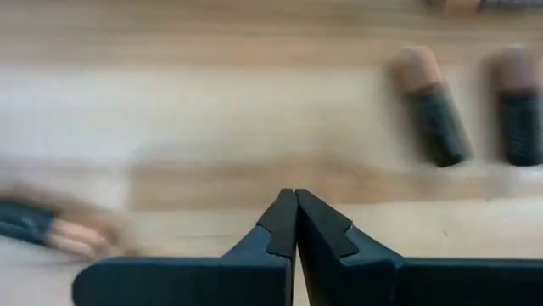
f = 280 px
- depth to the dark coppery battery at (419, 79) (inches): 4.8
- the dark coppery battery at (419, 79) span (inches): 2.2
